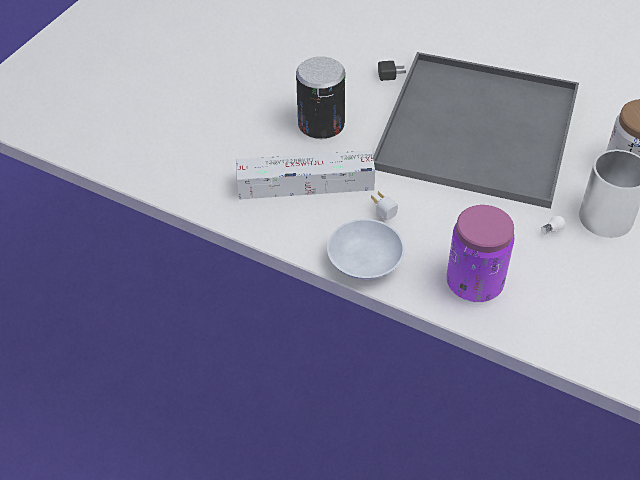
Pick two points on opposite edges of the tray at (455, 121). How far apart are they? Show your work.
True span ≈ 27.3 cm
Opposite edges: (393, 108), (564, 145)
Apparent span = √((564 - 393)² + (145 - 108)²) = 175 px
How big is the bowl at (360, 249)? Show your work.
True span ≈ 10.6 cm
Opposite edges: (327, 249), (404, 249)
Apparent span = 404 - 327 = 77 px
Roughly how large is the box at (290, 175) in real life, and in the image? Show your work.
True span ≈ 19.9 cm
Opposite edges: (237, 179), (374, 170)
Apparent span = √((374 - 237)² + (179 - 170)²) = 137 px
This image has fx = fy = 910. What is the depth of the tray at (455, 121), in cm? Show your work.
Depth = focal length · true span / apparent span = 910 · 27.3 / 175 = 142.0 cm
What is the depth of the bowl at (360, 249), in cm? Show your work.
Depth = focal length · true span / apparent span = 910 · 10.6 / 77 = 125.3 cm
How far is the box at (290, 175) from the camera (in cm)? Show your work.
Depth = focal length · true span / apparent span = 910 · 19.9 / 137 = 132.2 cm
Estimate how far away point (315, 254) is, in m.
1.28
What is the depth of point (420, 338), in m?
2.20
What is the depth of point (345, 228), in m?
1.28
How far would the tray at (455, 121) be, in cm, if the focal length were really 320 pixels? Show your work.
Depth = focal length · true span / apparent span = 320 · 27.3 / 175 = 49.9 cm
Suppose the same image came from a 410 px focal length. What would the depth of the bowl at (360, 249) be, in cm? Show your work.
Depth = focal length · true span / apparent span = 410 · 10.6 / 77 = 56.4 cm
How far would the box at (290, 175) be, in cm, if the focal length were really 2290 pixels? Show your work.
Depth = focal length · true span / apparent span = 2290 · 19.9 / 137 = 332.6 cm
